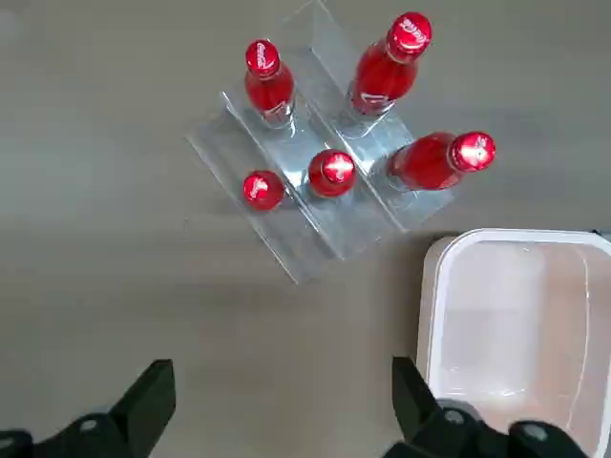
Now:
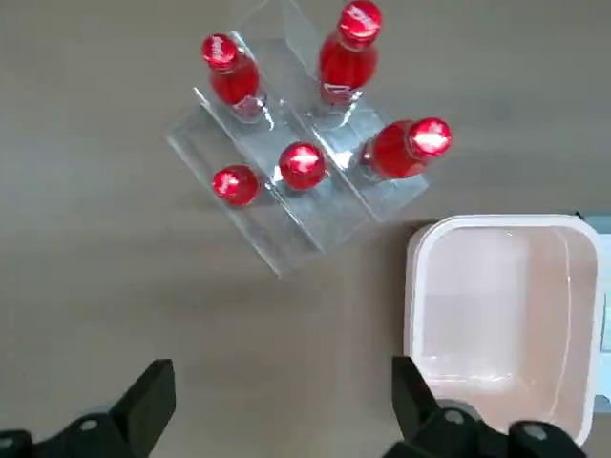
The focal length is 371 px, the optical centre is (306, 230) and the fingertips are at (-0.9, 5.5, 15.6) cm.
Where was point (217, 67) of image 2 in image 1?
[258, 73]
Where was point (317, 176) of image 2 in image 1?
[348, 184]
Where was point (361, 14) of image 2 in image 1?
[412, 27]
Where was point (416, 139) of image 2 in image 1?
[461, 152]
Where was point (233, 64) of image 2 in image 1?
[273, 70]
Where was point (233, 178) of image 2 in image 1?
[263, 183]
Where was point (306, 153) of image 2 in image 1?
[344, 160]
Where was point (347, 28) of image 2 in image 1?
[397, 39]
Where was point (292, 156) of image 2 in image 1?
[328, 163]
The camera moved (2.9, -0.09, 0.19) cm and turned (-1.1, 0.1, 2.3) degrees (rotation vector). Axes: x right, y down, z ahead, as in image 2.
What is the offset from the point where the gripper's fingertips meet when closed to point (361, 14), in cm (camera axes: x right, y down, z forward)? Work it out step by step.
Same point in image 1: (412, 27)
Lens distortion: small
Corrected for the turn = (412, 27) rotated by (1.1, -0.1, -2.3) degrees = (404, 14)
Shift in x = 404 − 361 = 43 px
Pixels from centre = 404 − 306 = 98 px
Depth = (focal length × move right − pixels from centre × move ahead) ÷ shift = (371 × 2.9 − 98 × 0.19) ÷ 43 = (1075.9 − 18.62) ÷ 43 = 1057.28 ÷ 43 = 24.6 cm
Right of the camera = (x − centre x) × depth ÷ focal length = (361 − 306) × 24.6 ÷ 371 = 3.6 cm
Down from the camera = (y − centre y) × depth ÷ focal length = (14 − 230) × 24.6 ÷ 371 = -14.3 cm
Offset = (right, down, depth) − fingertips = (3.6, -14.3, 24.6) − (-0.9, 5.5, 15.6) = (4.5, -19.8, 9.0) cm
Would the fingertips close on that exact spot? no
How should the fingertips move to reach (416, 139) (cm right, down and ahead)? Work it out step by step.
Same point in image 1: (461, 152)
Lens distortion: small
Corrected for the turn = (461, 152) rotated by (1.1, -0.1, -2.3) degrees = (458, 138)
Shift in x = 458 − 416 = 42 px
Pixels from centre = 458 − 306 = 152 px
Depth = (focal length × move right − pixels from centre × move ahead) ÷ shift = (371 × 2.9 − 152 × 0.19) ÷ 42 = (1075.9 − 28.88) ÷ 42 = 1047.02 ÷ 42 = 24.9 cm
Right of the camera = (x − centre x) × depth ÷ focal length = (416 − 306) × 24.9 ÷ 371 = 7.4 cm
Down from the camera = (y − centre y) × depth ÷ focal length = (139 − 230) × 24.9 ÷ 371 = -6.1 cm
Offset = (right, down, depth) − fingertips = (7.4, -6.1, 24.9) − (-0.9, 5.5, 15.6) = (8.3, -11.6, 9.3) cm
Would the fingertips close on that exact spot? no
